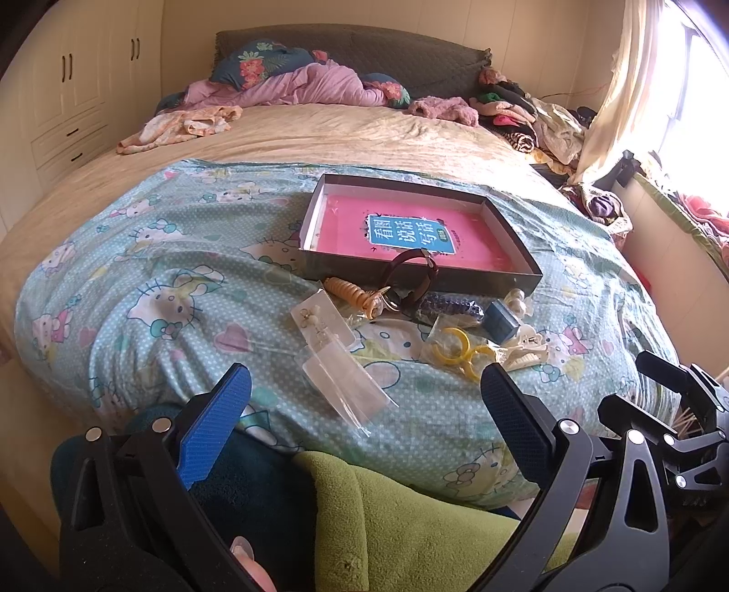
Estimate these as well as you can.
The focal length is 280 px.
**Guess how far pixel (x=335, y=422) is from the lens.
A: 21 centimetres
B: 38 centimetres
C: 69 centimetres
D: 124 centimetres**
A

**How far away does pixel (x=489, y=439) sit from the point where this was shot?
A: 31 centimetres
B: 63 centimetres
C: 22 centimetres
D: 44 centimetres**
C

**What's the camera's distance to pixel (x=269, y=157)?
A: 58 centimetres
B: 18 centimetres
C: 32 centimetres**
A

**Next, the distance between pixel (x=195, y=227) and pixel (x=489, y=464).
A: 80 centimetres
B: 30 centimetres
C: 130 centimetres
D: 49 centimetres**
D

